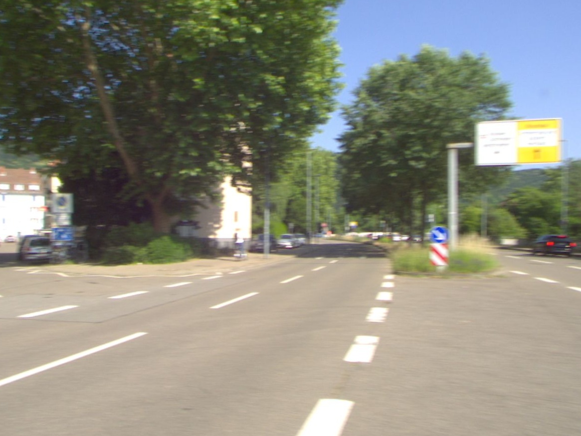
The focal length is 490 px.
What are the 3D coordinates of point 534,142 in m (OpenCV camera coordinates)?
(12.78, -3.82, 28.07)

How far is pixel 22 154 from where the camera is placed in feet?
95.0

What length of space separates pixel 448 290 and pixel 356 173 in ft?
67.9

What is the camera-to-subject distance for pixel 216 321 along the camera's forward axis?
8489 millimetres

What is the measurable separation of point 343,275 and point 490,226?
67644 mm

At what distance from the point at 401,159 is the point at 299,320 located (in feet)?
75.0

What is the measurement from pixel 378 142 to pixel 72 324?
28666 millimetres

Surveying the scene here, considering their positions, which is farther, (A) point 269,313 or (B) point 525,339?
(A) point 269,313

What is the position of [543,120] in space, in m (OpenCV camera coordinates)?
(13.19, -4.89, 28.08)

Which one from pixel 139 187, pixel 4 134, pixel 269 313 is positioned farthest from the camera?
pixel 4 134

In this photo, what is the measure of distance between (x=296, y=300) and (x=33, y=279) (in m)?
10.3

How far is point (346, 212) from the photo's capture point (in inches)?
2875

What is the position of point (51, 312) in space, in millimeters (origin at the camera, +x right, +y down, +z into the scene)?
(-4795, 1812, 9336)

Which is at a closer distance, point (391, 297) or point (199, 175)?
point (391, 297)

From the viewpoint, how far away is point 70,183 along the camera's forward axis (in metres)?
28.5

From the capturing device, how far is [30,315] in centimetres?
889

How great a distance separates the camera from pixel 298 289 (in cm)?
1382

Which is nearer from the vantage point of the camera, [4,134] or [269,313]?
[269,313]

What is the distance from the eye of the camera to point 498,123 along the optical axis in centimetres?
2831

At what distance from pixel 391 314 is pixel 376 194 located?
3322 cm

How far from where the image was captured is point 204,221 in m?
40.3

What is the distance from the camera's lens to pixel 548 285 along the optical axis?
16.3 metres

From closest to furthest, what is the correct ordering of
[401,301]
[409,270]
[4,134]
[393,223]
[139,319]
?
1. [139,319]
2. [401,301]
3. [409,270]
4. [4,134]
5. [393,223]
